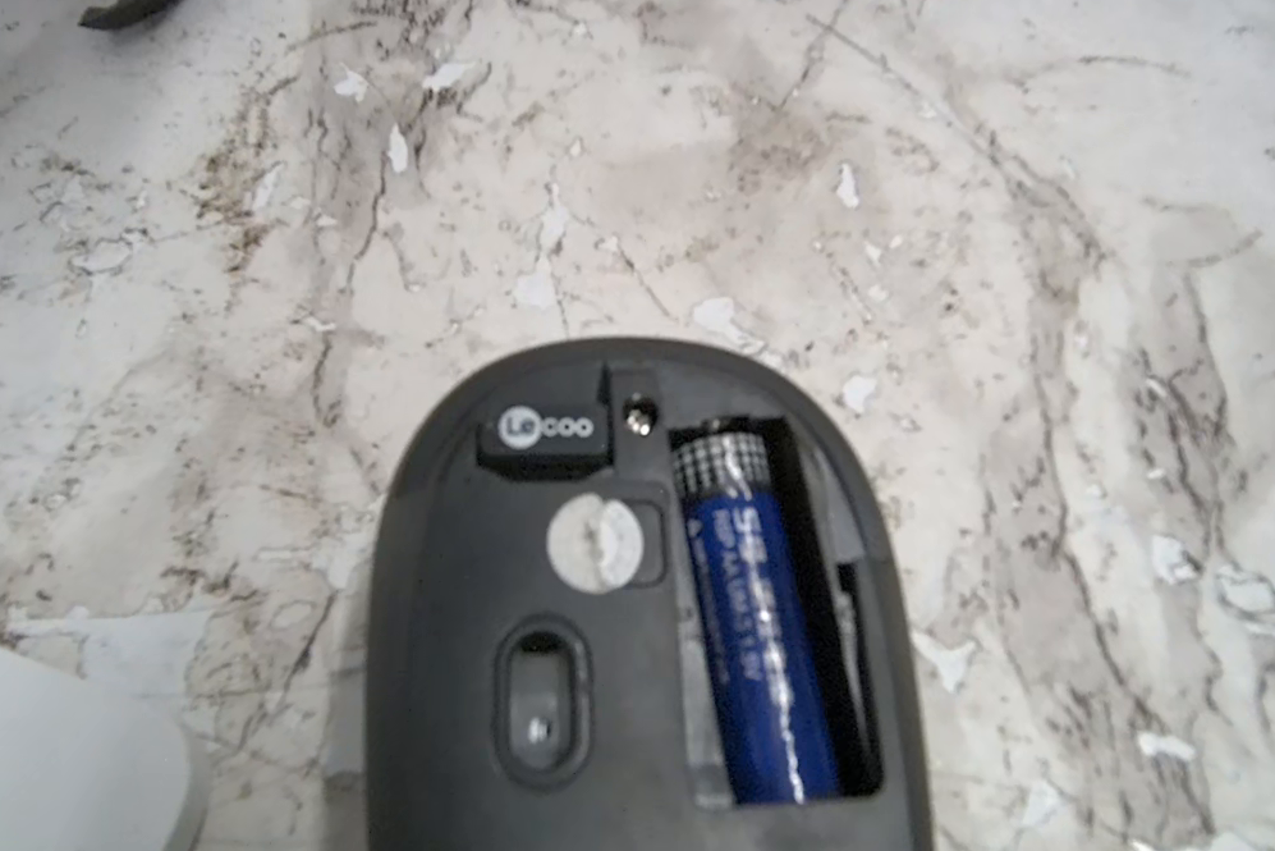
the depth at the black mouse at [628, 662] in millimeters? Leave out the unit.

84

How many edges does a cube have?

Twelve edges

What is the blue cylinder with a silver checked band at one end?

It is a battery.

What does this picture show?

A dark computer mouse lies upside down on a marble-patterned surface with its battery compartment open and a battery inside.

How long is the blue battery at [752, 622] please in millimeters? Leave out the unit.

36

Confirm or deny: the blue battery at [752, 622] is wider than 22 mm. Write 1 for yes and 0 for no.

0

